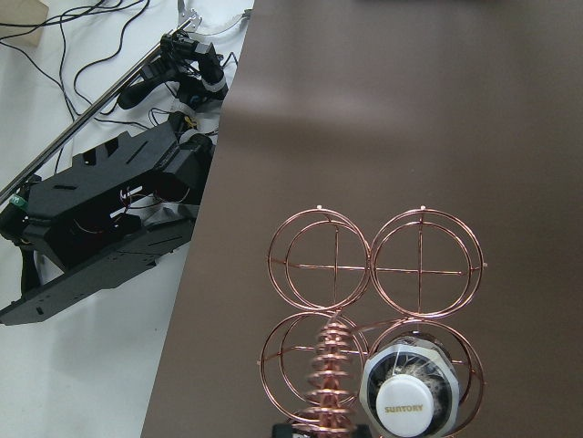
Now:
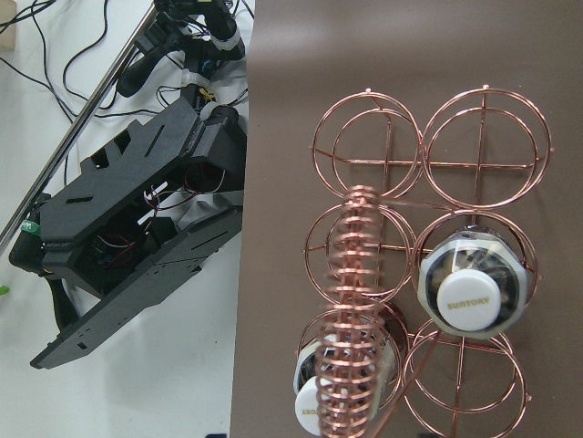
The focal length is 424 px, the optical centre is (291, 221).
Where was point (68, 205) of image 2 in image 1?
[55, 190]
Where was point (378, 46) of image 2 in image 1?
[321, 117]
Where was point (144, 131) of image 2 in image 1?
[130, 143]
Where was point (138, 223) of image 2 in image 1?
[110, 215]
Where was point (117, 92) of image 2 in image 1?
[117, 104]
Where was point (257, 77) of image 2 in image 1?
[226, 123]
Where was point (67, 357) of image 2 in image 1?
[25, 318]
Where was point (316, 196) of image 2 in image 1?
[254, 222]
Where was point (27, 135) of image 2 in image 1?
[32, 122]
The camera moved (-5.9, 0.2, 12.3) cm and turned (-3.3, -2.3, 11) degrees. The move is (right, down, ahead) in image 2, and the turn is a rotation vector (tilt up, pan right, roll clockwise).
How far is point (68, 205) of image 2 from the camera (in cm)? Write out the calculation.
In image 1: (55, 190)
Lens distortion: small
Without the rotation = (55, 190) rotated by (3.3, 2.3, -11) degrees = (72, 210)
Shift in y = 210 − 205 = 5 px, too small to triangulate
Estimated depth ≈ 52.8 cm
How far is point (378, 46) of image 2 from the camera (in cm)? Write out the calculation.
In image 1: (321, 117)
Lens distortion: small
Without the rotation = (321, 117) rotated by (3.3, 2.3, -11) degrees = (316, 85)
Shift in x = 316 − 378 = -62 px
Pixels from centre = 316 − 291 = 25 px
Depth = (focal length × move right − pixels from centre × move ahead) ÷ shift = (424 × (-5.9) − 25 × 12.3) ÷ (-62) = (-2501.6 − 307.5) ÷ (-62) = -2809.1 ÷ (-62) = 45.3 cm
